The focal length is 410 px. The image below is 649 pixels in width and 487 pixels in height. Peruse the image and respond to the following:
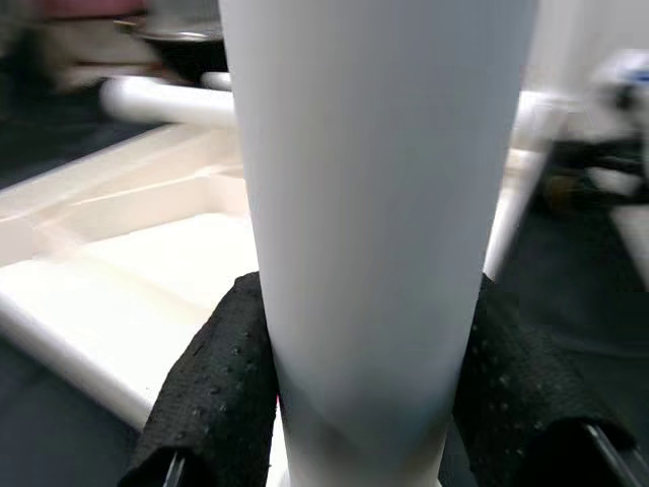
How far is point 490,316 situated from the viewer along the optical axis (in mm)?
71

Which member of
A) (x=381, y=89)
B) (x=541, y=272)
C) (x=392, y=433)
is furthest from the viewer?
(x=541, y=272)

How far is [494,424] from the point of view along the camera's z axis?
63 mm

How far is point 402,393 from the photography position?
0.213 feet

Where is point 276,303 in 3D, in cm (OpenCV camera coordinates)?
(-0.8, 0.9, 6.4)

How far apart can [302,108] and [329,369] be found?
0.127ft

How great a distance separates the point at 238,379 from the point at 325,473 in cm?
3.3

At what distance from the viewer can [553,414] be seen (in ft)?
0.182

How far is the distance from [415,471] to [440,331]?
0.035 meters

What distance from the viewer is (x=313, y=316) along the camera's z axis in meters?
0.060

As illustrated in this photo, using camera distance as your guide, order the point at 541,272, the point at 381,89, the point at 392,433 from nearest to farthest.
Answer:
the point at 381,89
the point at 392,433
the point at 541,272

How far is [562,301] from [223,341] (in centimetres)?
29.8

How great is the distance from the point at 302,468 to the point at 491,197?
66mm

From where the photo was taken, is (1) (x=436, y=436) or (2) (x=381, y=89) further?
(1) (x=436, y=436)

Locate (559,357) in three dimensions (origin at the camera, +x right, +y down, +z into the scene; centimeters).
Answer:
(3.6, 1.7, 6.2)

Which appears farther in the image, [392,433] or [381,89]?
[392,433]

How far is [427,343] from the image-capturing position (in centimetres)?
6.1

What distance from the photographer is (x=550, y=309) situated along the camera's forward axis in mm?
290

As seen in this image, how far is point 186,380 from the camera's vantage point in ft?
0.200

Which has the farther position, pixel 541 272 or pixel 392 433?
pixel 541 272

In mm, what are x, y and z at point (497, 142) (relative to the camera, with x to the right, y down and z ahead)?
(23, -14, 54)

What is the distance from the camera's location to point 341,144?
51 mm

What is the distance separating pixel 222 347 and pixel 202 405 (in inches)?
0.40
